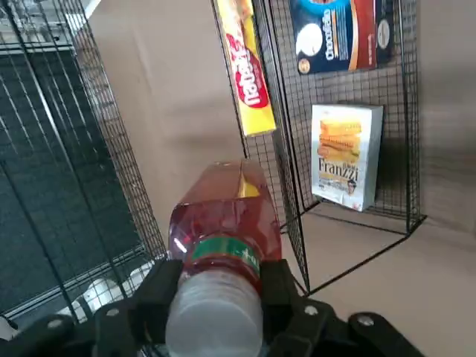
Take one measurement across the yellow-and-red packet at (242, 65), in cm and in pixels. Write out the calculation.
Actual size ≈ 2.9 cm
Edge pixels: (232, 68), (259, 62)
Apparent size = √((259 - 232)² + (68 - 62)²) = 28 px
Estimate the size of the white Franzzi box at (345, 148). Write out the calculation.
Actual size ≈ 15.8 cm
Edge pixels: (344, 205), (347, 106)
Apparent size = √((347 - 344)² + (205 - 106)²) = 99 px
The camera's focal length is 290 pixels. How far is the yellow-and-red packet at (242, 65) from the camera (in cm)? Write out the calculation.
Distance = focal length · actual size / apparent size = 290 · 2.9 / 28 = 30.0 cm
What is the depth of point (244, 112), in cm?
30.8
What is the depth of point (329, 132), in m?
0.44
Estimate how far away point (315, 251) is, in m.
0.63
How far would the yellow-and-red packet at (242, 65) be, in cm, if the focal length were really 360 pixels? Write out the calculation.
Distance = focal length · actual size / apparent size = 360 · 2.9 / 28 = 37.3 cm
